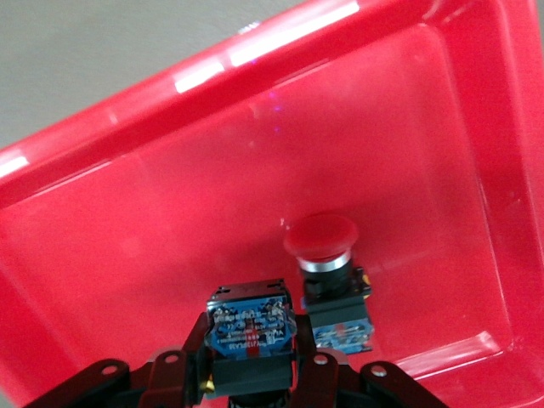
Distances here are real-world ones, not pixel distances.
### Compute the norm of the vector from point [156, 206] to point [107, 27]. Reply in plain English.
It comes to 95mm.

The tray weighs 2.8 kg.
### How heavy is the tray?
The tray weighs 2.8 kg.

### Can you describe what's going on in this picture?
A large, shiny red tray sits on a pale grey surface, with a red-capped push button lying inside it. Black mechanical parts with visible screws and a dark block with a blue face reach in from the bottom edge.

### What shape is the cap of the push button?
Round, like a mushroom top

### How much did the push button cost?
Can't tell from the photo

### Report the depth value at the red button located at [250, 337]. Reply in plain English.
It's about 132mm away.

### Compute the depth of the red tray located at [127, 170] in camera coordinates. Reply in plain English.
Around 186mm.

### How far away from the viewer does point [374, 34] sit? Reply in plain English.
158mm from the camera.

